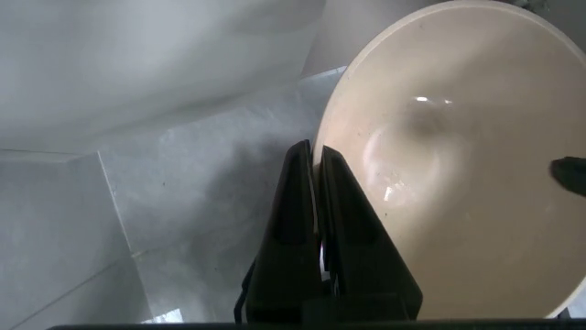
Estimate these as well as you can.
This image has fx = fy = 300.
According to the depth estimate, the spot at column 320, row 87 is 26.3 in from the camera.
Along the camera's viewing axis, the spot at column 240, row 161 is 25.7 in out.
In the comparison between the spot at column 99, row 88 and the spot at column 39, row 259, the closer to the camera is the spot at column 99, row 88.
